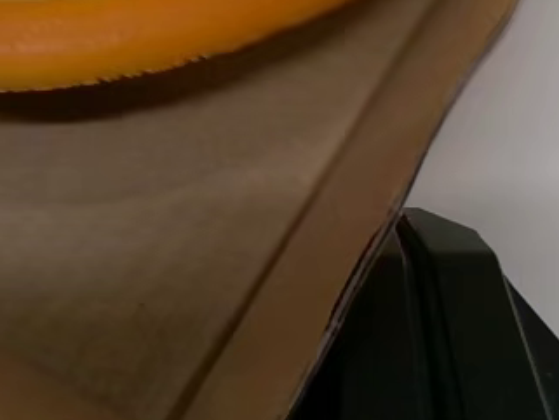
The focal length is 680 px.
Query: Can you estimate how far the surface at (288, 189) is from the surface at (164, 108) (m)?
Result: Roughly 0.024 m.
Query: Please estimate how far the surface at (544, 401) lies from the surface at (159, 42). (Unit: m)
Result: ~0.068 m
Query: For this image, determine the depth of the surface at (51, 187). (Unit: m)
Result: I'd say 0.107 m.
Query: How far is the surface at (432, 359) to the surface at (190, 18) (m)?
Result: 0.059 m or so.
